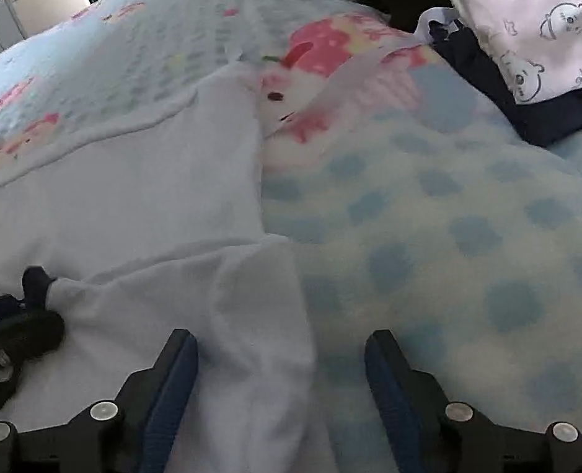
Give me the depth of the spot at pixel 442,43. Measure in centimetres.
It's roughly 22.8 centimeters from the lens.
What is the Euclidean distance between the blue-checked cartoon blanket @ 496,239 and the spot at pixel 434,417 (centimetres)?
I'd say 6.4 centimeters.
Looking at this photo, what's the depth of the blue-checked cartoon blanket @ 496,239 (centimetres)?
It's about 10.9 centimeters away.
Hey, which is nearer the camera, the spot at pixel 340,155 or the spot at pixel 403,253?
Going with the spot at pixel 403,253.
